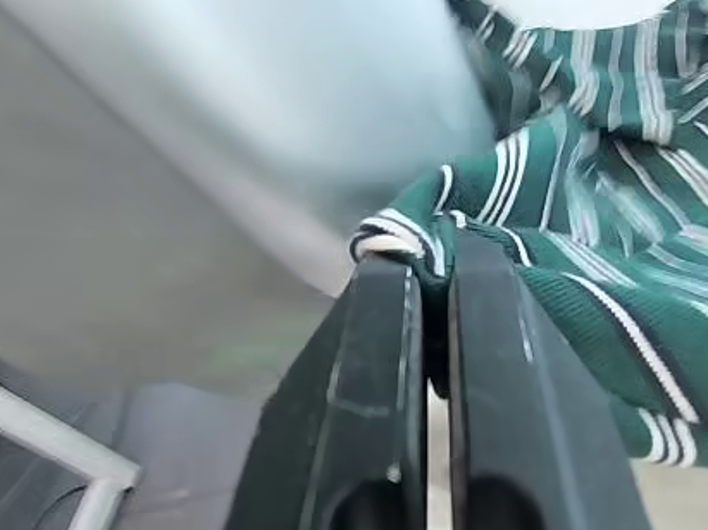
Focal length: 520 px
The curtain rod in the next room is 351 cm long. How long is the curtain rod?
The curtain rod is 351 cm long.
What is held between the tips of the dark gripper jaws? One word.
Fabric
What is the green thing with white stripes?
A piece of striped fabric
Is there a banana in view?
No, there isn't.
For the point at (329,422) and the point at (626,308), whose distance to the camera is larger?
the point at (626,308)
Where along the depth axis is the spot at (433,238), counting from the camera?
0.105 m
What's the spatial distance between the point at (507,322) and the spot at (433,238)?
0.041 m
